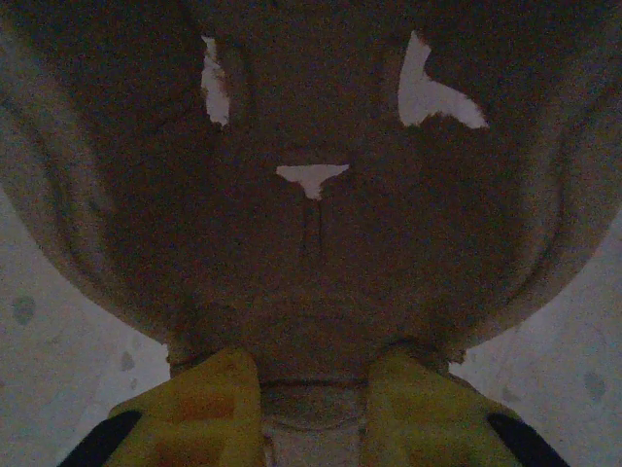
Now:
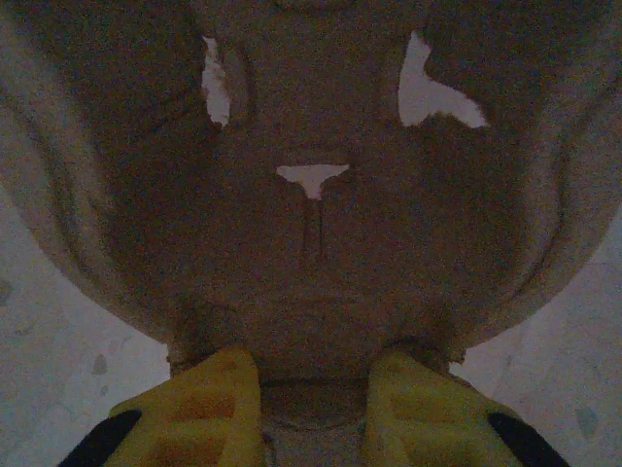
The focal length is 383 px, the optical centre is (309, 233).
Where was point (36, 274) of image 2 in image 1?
[57, 287]
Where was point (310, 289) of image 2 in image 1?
moved
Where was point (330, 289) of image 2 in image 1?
moved
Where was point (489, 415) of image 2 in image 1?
on the gripper
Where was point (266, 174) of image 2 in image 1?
moved
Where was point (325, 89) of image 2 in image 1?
moved
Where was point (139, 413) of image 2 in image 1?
on the gripper
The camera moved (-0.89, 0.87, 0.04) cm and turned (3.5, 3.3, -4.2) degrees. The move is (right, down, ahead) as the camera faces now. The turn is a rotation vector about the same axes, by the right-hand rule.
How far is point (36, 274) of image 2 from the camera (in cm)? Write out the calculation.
In image 1: (57, 287)
Lens distortion: small
Without the rotation = (57, 287) rotated by (-3.5, -3.3, 4.2) degrees = (17, 293)
Parallax in x = 17 - 36 = -19 px
Pixels from centre = 17 - 309 = -292 px
Depth = (focal length * move right - pixels from centre * move ahead) / parallax = (383 * (-0.89) - (-292) * 0.04) / (-19) = (-340.87 - (-11.68)) / (-19) = -329.19 / (-19) = 17.3 cm
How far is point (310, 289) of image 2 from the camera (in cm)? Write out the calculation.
In image 1: it moved, so can't triangulate
Depth by eye ~ 8.3 cm
